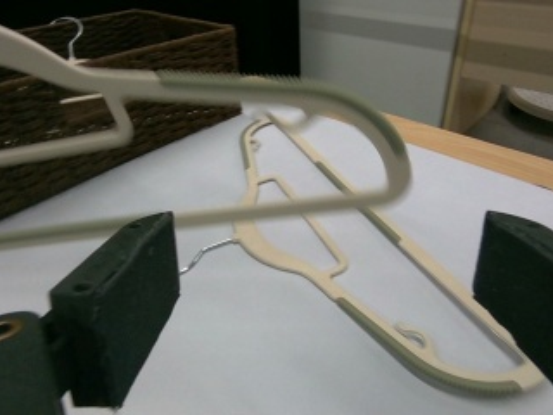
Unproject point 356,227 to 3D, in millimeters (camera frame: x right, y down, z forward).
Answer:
(72, 18, 335)

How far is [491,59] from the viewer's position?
126.5 centimetres

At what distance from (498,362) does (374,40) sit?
1.456m

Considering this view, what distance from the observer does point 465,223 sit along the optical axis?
324mm

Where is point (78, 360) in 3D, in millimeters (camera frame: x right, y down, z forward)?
(-34, 26, 66)

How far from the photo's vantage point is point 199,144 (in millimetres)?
487

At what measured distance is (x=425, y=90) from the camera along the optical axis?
1.444 m

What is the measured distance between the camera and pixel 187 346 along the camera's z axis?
25.7 centimetres

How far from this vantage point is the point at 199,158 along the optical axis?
1.511 ft

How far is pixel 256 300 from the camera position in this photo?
0.283 meters

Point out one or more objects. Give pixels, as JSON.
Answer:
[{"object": "held hanger", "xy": [273, 90]}]

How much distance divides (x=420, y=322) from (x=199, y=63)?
0.391 m

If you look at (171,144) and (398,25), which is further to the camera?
(398,25)

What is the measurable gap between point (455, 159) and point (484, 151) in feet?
0.253

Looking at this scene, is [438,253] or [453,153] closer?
[438,253]

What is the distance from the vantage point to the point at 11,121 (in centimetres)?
36.5

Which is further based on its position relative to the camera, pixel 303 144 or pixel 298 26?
pixel 298 26

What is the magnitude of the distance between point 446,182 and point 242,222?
8.22 inches
